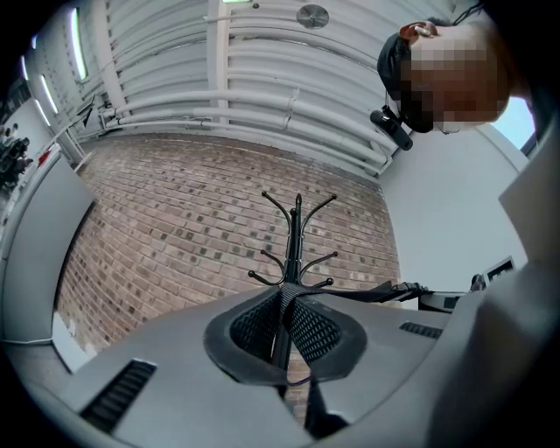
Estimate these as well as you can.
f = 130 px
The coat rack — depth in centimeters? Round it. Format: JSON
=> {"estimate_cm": 46}
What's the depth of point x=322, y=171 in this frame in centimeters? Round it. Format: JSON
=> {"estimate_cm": 114}
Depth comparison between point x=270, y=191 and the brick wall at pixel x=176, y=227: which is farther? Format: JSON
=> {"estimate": "point x=270, y=191"}
